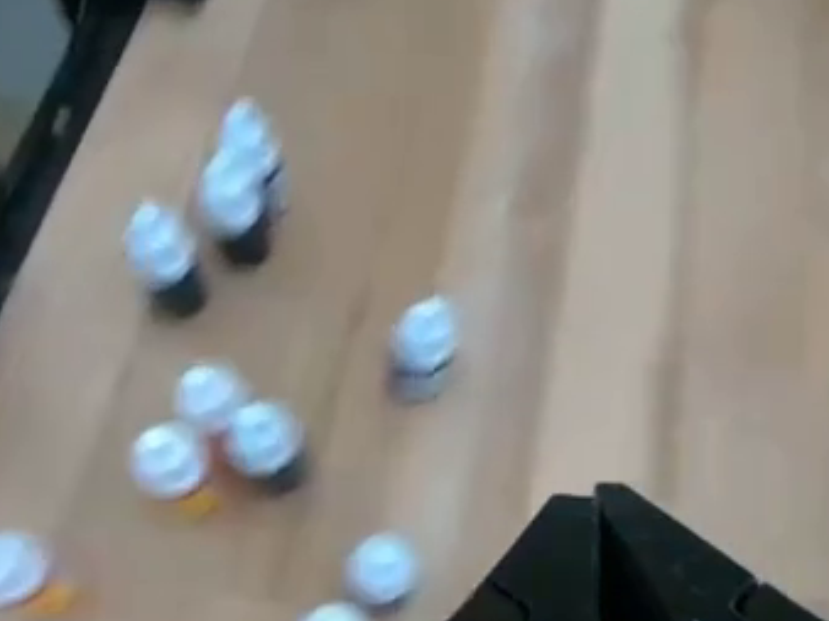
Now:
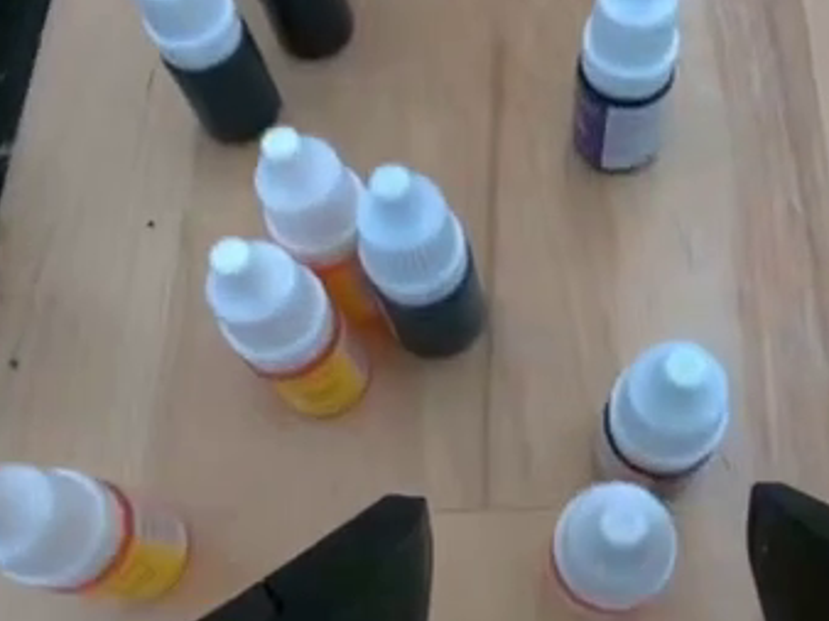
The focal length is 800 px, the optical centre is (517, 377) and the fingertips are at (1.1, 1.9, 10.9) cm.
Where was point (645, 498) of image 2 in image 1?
[346, 620]
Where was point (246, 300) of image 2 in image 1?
[155, 461]
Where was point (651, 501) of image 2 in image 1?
out of view
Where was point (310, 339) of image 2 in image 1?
[187, 484]
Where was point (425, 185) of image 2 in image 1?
[276, 419]
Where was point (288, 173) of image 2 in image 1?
[197, 391]
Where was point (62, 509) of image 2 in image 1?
[19, 562]
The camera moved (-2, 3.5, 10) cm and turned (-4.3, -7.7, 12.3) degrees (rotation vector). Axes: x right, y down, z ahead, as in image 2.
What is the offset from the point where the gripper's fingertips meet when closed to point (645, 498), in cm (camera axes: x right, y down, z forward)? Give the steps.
In image 1: (346, 620)
Lens distortion: small
Corrected for the turn = (346, 620) rotated by (4.3, 7.7, -12.3) degrees = (505, 571)
Parallax in x = 505 - 645 = -140 px
Pixels from centre = 505 - 517 = -12 px
Depth = (focal length · move right - pixels from centre · move ahead) / parallax = (800 · (-2) - (-12) · 10) / (-140) = (-1600 - (-120)) / (-140) = -1480 / (-140) = 10.6 cm
Right of the camera = (x - centre x) · depth / focal length = (645 - 517) · 10.6 / 800 = 1.7 cm
Down from the camera = (y - centre y) · depth / focal length = (498 - 377) · 10.6 / 800 = 1.6 cm
Offset = (right, down, depth) - fingertips = (1.7, 1.6, 10.6) - (1.1, 1.9, 10.9) = (0.6, -0.3, -0.3) cm
Would closing now pinch that exact spot? yes
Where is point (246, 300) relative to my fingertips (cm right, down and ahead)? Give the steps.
In image 1: (155, 461)
Lens distortion: small
Corrected for the turn = (155, 461) rotated by (4.3, 7.7, -12.3) degrees = (297, 458)
Parallax in y = 458 - 300 = 158 px
Pixels from centre = 458 - 377 = 81 px
Depth = (focal length · move down - pixels from centre · move ahead) / parallax = (800 · 3.5 - 81 · 10) / 158 = (2800 - 810) / 158 = 1990 / 158 = 12.6 cm
Right of the camera = (x - centre x) · depth / focal length = (246 - 517) · 12.6 / 800 = -4.3 cm
Down from the camera = (y - centre y) · depth / focal length = (300 - 377) · 12.6 / 800 = -1.2 cm
Offset = (right, down, depth) - fingertips = (-4.3, -1.2, 12.6) - (1.1, 1.9, 10.9) = (-5.4, -3.1, 1.7) cm
Would closing now pinch that exact spot? no
